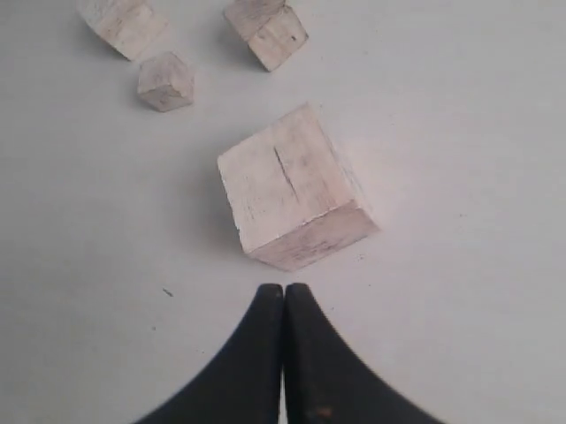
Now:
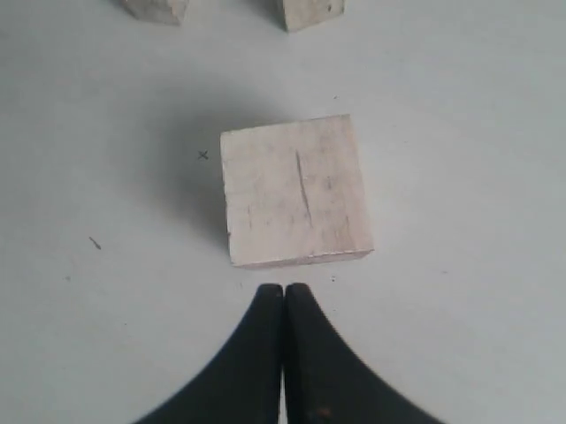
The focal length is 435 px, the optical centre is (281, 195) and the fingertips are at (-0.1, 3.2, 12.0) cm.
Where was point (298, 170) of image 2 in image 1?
[278, 161]
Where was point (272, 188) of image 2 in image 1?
[262, 183]
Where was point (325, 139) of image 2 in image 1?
[293, 129]
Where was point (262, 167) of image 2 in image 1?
[251, 170]
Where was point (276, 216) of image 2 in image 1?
[269, 203]
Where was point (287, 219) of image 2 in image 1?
[279, 202]
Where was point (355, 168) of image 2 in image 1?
[323, 142]
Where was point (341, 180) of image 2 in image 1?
[313, 155]
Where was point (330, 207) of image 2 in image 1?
[309, 179]
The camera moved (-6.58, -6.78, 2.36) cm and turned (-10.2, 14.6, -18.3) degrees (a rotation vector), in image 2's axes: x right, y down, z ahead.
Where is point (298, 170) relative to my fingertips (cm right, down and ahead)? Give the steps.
Same point in image 1: (278, 161)
Lens distortion: small
Without the rotation = (278, 161) rotated by (10.2, -14.6, 18.3) degrees = (189, 62)
Shift in x = 189 - 298 = -109 px
Pixels from centre = 189 - 281 = -92 px
Depth = (focal length · move right - pixels from centre · move ahead) / shift = (435 · (-6.58) - (-92) · 2.36) / (-109) = (-2862.3 - (-217.12)) / (-109) = -2645.18 / (-109) = 24.3 cm
Right of the camera = (x - centre x) · depth / focal length = (298 - 281) · 24.3 / 435 = 0.9 cm
Down from the camera = (y - centre y) · depth / focal length = (170 - 195) · 24.3 / 435 = -1.4 cm
From the fingertips = (right, down, depth) - fingertips = (0.9, -1.4, 24.3) - (-0.1, 3.2, 12.0) = (1.0, -4.6, 12.3) cm
Between the fingers? no
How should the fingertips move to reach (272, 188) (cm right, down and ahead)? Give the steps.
Same point in image 1: (262, 183)
Lens distortion: small
Without the rotation = (262, 183) rotated by (10.2, -14.6, 18.3) degrees = (165, 79)
Shift in y = 79 - 188 = -109 px
Pixels from centre = 79 - 195 = -116 px
Depth = (focal length · move down - pixels from centre · move ahead) / shift = (435 · (-6.78) - (-116) · 2.36) / (-109) = (-2949.3 - (-273.76)) / (-109) = -2675.54 / (-109) = 24.5 cm
Right of the camera = (x - centre x) · depth / focal length = (272 - 281) · 24.5 / 435 = -0.5 cm
Down from the camera = (y - centre y) · depth / focal length = (188 - 195) · 24.5 / 435 = -0.4 cm
From the fingertips = (right, down, depth) - fingertips = (-0.5, -0.4, 24.5) - (-0.1, 3.2, 12.0) = (-0.4, -3.6, 12.5) cm
Between the fingers? no
